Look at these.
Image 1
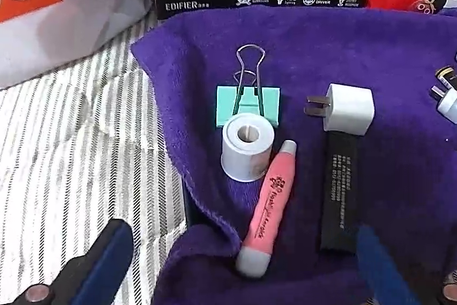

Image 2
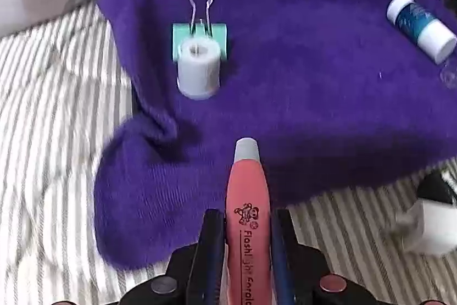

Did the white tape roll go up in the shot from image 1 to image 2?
yes
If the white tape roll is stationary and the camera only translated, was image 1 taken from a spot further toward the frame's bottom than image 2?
no
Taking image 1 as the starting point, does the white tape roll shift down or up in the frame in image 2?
up
